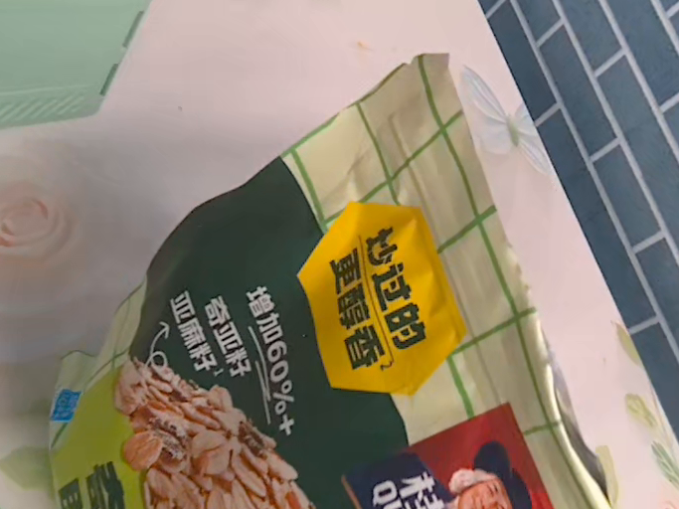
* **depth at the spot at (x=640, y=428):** 19.8 inches.
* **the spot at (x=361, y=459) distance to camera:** 6.0 inches.
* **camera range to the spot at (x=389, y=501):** 5.8 inches.
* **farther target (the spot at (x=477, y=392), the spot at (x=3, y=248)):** The spot at (x=3, y=248).
